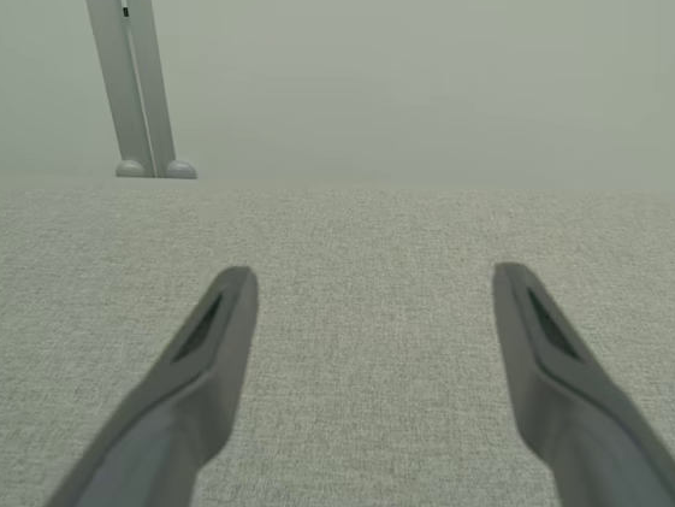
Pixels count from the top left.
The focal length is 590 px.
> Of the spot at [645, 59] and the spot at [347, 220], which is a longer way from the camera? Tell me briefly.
The spot at [645, 59] is more distant.
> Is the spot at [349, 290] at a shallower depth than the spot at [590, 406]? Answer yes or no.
No
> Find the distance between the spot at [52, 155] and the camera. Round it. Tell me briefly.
Close to 81 cm.
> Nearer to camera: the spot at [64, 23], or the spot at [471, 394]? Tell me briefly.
The nearer one is the spot at [471, 394].
